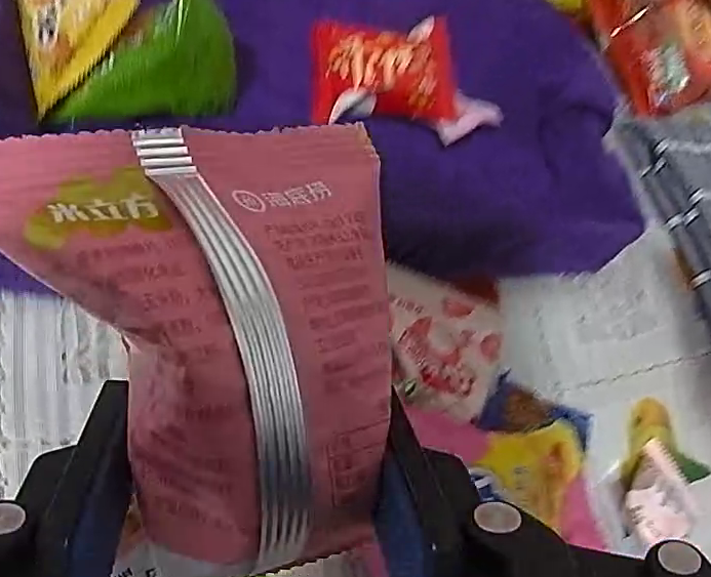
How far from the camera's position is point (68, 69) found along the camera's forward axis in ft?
0.760

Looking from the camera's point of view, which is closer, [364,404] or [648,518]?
[364,404]

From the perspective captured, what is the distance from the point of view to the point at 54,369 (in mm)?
206

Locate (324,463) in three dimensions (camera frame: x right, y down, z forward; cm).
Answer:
(-0.4, 2.6, 9.2)

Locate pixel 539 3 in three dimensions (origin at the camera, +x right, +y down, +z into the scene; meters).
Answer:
(0.132, -0.189, 0.388)

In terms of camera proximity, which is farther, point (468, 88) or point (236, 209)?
point (468, 88)

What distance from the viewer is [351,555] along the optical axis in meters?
0.220

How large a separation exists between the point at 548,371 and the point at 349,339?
22.7 cm

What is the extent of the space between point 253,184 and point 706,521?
33.1 cm

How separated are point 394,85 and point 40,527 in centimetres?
26.9

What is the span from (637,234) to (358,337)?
10.85 inches

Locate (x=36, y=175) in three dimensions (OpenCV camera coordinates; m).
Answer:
(-0.045, -0.016, 0.080)

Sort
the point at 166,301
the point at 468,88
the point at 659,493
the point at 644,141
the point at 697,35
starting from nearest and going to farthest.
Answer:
the point at 166,301 < the point at 659,493 < the point at 468,88 < the point at 644,141 < the point at 697,35

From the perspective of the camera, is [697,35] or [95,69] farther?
[697,35]

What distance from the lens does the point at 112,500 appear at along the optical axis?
8.7 cm

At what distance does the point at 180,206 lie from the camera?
3.42 inches

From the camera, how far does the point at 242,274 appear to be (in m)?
0.087

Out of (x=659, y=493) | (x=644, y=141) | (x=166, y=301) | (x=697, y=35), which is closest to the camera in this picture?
(x=166, y=301)

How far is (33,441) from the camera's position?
7.55 inches

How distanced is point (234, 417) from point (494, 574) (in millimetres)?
42

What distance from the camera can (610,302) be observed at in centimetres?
33.9

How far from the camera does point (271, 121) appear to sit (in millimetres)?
293
